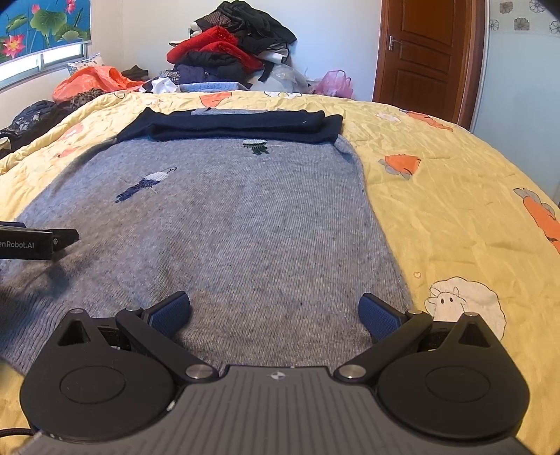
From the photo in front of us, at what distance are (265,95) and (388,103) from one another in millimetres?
1925

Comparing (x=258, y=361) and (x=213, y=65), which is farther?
(x=213, y=65)

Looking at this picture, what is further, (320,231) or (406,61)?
(406,61)

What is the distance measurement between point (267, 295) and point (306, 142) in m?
0.272

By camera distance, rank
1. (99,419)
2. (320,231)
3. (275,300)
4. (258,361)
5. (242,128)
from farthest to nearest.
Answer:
(242,128), (320,231), (275,300), (258,361), (99,419)

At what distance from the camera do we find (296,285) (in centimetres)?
15.7

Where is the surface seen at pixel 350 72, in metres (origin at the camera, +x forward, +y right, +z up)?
(1.965, 0.667, 1.458)

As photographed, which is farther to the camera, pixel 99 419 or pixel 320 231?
pixel 320 231

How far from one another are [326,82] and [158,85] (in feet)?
4.860

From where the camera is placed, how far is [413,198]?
0.252 metres

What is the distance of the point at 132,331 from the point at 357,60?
2.525 meters

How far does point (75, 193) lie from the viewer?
0.244 meters

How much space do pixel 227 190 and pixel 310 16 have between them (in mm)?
2391

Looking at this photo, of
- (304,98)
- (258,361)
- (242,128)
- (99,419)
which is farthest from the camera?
(304,98)

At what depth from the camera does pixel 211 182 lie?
25.6 centimetres

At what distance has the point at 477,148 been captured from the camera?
447mm

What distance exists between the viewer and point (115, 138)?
1.218 feet

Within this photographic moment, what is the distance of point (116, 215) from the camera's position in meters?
0.210

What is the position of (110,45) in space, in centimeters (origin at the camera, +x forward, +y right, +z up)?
(180.2, -178.8, 203.4)

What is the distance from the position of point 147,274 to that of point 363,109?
64.4cm

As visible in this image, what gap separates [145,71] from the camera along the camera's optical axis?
2.149 meters

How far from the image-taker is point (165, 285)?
0.151 meters

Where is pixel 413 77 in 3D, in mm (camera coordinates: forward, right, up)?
(1816, 1254, 1433)
